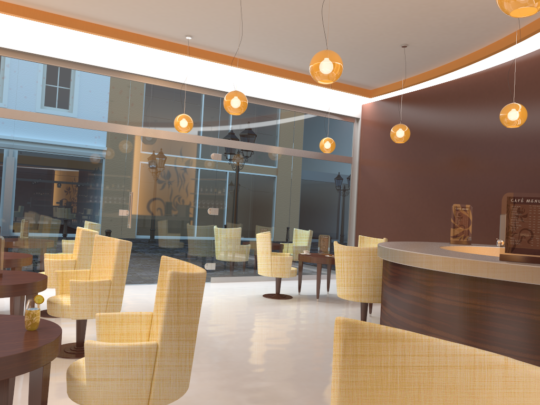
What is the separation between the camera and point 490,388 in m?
1.16

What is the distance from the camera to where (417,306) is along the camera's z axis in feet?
10.5

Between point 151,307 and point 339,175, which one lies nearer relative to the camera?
point 151,307

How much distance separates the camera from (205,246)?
27.7 feet

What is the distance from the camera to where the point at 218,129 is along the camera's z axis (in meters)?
8.57

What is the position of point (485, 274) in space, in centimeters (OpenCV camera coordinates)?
(126, 42, 273)

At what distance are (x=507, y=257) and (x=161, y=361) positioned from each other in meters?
2.08

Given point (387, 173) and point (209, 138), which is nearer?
point (209, 138)

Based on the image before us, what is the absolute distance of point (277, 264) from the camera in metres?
7.11

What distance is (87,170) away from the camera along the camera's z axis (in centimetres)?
742

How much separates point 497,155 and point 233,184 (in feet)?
14.7

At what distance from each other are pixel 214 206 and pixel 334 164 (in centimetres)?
289

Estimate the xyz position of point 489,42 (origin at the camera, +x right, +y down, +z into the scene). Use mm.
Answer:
(3229, -2353, 6876)

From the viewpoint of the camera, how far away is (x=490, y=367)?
117 cm

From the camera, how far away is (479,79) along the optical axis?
757 cm

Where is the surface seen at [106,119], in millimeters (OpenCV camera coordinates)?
(-2640, -1344, 7566)

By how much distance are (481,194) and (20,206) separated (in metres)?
7.06

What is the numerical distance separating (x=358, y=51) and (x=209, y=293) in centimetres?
456

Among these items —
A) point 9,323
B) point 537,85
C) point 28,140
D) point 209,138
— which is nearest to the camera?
point 9,323

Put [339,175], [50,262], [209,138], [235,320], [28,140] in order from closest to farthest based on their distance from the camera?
[50,262] → [235,320] → [28,140] → [209,138] → [339,175]

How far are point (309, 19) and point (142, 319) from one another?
16.4 ft

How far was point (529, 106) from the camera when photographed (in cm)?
661

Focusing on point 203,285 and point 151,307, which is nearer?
point 203,285
